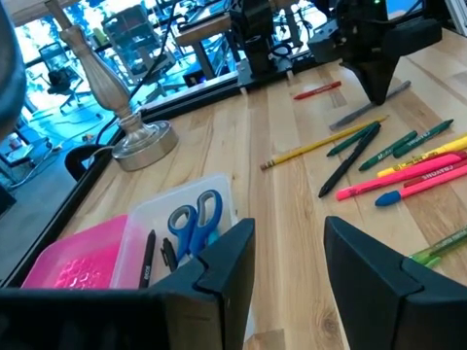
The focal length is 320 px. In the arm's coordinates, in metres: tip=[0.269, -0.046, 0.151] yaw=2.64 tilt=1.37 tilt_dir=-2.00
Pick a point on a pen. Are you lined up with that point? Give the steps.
Pen: pixel (369, 105)
Going straight down, the gripper lands: below the picture
Error right in the picture ≈ 0.114 m
Error up in the picture ≈ 0.375 m
Picture right, in the arm's axes = (cos(yaw), sin(yaw)) = (cos(2.64), sin(2.64)) = (-0.877, 0.481)
Picture up, in the arm's axes = (-sin(yaw), cos(yaw)) = (-0.481, -0.877)
Move = error right * picture right + error up * picture up = 0.114 * (-0.877, 0.481) + 0.375 * (-0.481, -0.877) = (-0.280, -0.274) m
New position = tip + move = (0.269, -0.046) + (-0.280, -0.274) = (-0.011, -0.320) m
Distance to move = sqrt((-0.280)^2 + (-0.274)^2) = 0.392 m
Lined up (within 0.02 m)? 0.392 >= 0.02, so no
